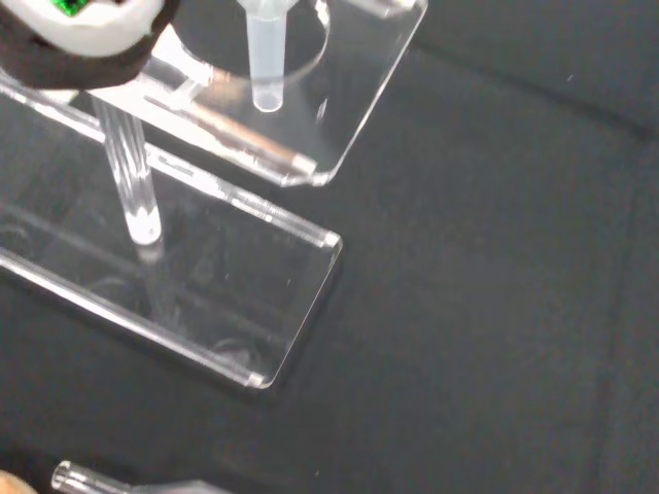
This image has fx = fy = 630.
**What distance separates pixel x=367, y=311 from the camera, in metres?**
0.361 m

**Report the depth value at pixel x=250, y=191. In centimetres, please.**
38.2 cm

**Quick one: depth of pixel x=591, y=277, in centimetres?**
39.8 cm

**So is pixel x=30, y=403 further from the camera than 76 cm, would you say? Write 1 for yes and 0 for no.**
0

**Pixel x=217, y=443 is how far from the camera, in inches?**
12.5 in

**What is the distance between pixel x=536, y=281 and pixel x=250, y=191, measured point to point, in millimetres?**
184 mm

